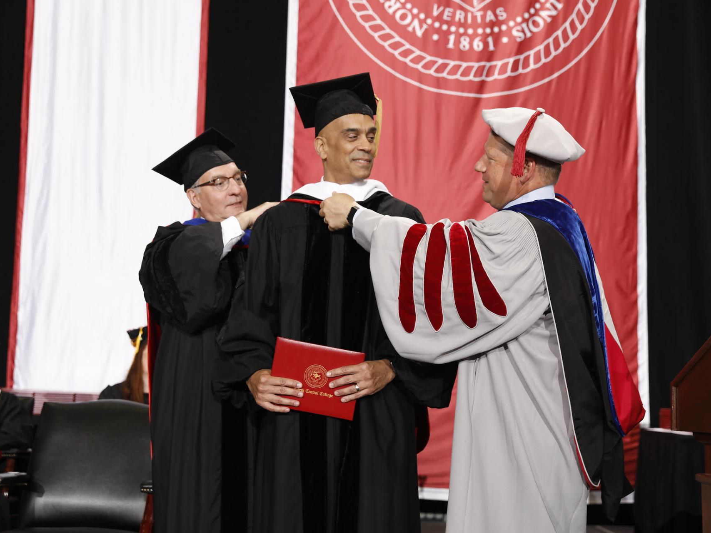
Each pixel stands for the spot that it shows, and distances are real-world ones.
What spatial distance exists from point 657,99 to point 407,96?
184 centimetres

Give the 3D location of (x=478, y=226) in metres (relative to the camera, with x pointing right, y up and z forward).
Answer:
(0.35, 0.11, 2.09)

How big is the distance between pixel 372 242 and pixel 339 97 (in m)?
0.70

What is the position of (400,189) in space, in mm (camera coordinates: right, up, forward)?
(311, 534, 5079)

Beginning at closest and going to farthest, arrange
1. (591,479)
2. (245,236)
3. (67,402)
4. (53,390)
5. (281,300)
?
1. (591,479)
2. (281,300)
3. (245,236)
4. (67,402)
5. (53,390)

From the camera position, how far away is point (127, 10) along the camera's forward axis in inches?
210

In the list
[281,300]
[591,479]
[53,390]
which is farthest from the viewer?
[53,390]

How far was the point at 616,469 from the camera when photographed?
6.56 ft

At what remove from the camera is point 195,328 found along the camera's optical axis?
277cm

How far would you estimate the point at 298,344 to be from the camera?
2203mm

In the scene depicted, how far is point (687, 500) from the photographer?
3794 millimetres

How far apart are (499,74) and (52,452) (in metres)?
3.68

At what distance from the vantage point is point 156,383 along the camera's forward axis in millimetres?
2937

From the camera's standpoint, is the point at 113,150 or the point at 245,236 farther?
the point at 113,150

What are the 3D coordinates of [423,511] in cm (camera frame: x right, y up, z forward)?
(47, -169, 507)

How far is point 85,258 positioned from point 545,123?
389 cm

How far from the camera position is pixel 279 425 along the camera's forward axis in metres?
2.30

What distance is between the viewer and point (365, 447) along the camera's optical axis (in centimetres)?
232

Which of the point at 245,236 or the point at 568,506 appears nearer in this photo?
the point at 568,506

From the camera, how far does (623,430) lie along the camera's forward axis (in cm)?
196

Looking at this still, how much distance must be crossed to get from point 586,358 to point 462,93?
3487 millimetres

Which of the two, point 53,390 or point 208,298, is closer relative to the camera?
point 208,298

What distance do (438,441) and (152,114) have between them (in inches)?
119
